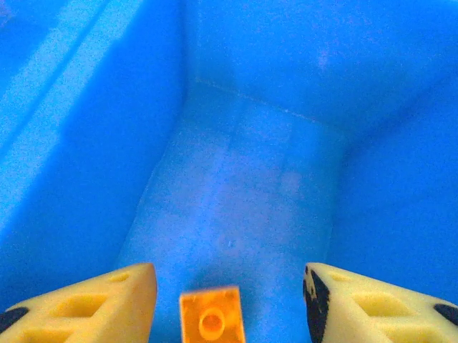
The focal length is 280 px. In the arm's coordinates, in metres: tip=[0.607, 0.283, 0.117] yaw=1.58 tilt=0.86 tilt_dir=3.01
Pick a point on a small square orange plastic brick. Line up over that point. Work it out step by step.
Small square orange plastic brick: pixel (212, 322)
Where the gripper would land: (207, 282)
Error right in the image: about 0.002 m
Error up in the image: about -0.020 m
Image right, in the arm's axes = (cos(yaw), sin(yaw)) = (cos(1.58), sin(1.58)) = (-0.009, 1.000)
Image up, in the arm's axes = (-sin(yaw), cos(yaw)) = (-1.000, -0.009)
Move = error right * image right + error up * image up = 0.002 * (-0.009, 1.000) + (-0.020) * (-1.000, -0.009) = (0.020, 0.002) m
New position = tip + move = (0.607, 0.283) + (0.020, 0.002) = (0.627, 0.285) m
Distance to move = sqrt(0.020^2 + 0.002^2) = 0.02010 m
Lined up before moving (within 0.02 m)? 0.02010 >= 0.02, so no
